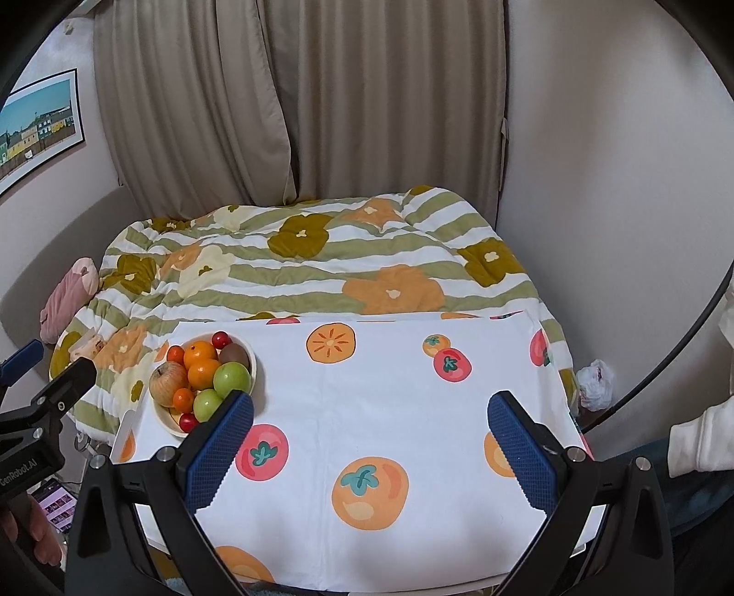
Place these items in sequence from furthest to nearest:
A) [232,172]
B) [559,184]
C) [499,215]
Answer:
[499,215] → [232,172] → [559,184]

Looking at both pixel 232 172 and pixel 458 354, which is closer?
pixel 458 354

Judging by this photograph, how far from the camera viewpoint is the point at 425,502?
273 millimetres

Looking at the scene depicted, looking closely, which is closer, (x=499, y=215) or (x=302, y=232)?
(x=302, y=232)

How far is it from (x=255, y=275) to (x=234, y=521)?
783 millimetres

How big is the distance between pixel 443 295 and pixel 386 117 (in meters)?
0.908

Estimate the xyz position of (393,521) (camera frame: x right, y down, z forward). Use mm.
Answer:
(30, 239, 258)

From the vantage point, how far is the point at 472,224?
992 mm

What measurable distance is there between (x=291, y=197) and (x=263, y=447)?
3.862 feet

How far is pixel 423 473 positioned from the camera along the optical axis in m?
0.300

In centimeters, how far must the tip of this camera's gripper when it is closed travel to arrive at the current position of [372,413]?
25.7

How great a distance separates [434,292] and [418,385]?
43.5 cm

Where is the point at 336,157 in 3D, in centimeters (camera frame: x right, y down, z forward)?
(-15.0, -74.4, 119.0)

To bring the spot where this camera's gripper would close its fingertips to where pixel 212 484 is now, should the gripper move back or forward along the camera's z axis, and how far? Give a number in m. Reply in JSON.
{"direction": "back", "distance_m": 0.061}

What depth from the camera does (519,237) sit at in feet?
3.771

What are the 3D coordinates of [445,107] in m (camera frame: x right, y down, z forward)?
(0.370, -0.981, 1.034)

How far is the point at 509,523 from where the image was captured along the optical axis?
0.235 metres

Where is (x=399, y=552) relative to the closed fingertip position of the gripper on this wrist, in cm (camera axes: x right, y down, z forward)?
(3.4, 23.1, 9.9)

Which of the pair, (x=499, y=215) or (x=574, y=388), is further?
(x=499, y=215)

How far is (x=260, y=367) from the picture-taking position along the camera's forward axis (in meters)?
0.426

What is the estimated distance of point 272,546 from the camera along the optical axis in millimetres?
230

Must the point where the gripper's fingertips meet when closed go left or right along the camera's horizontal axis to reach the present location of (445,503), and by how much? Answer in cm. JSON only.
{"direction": "right", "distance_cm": 9.1}

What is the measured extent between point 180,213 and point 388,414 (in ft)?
5.354

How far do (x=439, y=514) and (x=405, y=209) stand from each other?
1.155 m

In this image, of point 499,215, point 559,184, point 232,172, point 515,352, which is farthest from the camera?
point 499,215

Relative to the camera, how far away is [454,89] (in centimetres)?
95.4

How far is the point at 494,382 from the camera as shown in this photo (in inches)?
15.21
